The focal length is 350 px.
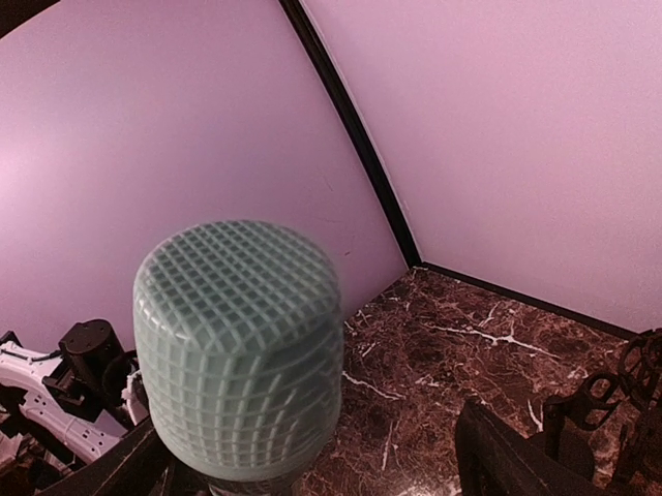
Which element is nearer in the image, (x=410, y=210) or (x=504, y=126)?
(x=504, y=126)

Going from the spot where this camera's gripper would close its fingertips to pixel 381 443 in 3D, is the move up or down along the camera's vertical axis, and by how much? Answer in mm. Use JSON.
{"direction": "down", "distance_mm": 245}

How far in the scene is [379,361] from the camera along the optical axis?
2.108 feet

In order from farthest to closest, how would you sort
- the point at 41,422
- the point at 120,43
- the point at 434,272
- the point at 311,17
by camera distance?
1. the point at 434,272
2. the point at 311,17
3. the point at 120,43
4. the point at 41,422

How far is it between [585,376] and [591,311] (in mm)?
136

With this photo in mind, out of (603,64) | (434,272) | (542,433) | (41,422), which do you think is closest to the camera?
(603,64)

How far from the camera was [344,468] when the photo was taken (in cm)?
46.6

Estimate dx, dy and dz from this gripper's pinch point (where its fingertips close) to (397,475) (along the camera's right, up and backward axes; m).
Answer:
(0.106, -0.264, -0.323)

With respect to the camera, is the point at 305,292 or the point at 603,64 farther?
the point at 603,64

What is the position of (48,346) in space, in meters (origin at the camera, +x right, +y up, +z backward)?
(-0.570, -0.204, -0.568)

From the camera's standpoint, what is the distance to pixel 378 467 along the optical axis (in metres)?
0.44

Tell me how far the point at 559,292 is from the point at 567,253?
9.2 cm

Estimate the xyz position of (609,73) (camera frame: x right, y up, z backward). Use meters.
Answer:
(0.321, 0.195, -0.270)

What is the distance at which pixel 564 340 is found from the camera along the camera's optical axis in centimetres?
46.0

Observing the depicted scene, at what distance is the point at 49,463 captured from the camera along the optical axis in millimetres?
650

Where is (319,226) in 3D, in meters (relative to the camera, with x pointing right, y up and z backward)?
(-0.005, 0.049, -0.796)

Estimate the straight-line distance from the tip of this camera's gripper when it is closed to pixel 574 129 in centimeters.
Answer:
46.1

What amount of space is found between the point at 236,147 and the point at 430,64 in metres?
0.40

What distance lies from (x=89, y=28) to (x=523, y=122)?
78.7 cm

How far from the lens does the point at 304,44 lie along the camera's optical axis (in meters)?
0.70

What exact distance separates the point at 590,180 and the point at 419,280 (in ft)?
1.57

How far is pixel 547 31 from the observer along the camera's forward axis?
30.5 centimetres

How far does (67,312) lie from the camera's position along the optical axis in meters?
0.58

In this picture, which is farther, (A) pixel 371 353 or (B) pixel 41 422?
(A) pixel 371 353

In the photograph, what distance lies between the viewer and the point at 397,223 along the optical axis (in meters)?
0.86

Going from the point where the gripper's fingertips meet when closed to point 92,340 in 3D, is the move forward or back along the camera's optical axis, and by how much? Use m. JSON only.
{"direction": "forward", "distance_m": 0.204}

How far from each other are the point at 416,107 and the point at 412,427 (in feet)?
1.76
